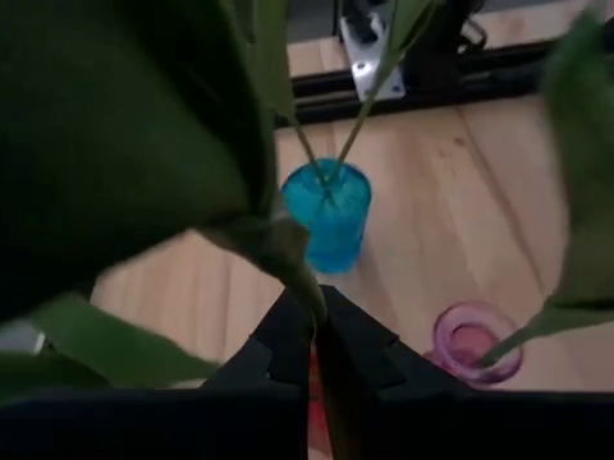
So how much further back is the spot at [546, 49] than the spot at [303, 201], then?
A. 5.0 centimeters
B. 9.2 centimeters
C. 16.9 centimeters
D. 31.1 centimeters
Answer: C. 16.9 centimeters
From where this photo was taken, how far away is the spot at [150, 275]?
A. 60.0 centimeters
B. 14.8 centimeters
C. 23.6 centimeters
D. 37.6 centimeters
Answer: D. 37.6 centimeters
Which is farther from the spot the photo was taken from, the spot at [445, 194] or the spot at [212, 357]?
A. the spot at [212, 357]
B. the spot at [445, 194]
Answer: B. the spot at [445, 194]
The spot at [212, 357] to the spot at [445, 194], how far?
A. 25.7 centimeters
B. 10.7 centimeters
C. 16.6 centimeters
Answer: A. 25.7 centimeters
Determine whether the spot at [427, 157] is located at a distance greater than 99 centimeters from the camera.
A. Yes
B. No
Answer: B. No
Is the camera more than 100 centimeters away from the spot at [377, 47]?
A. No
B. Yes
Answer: A. No
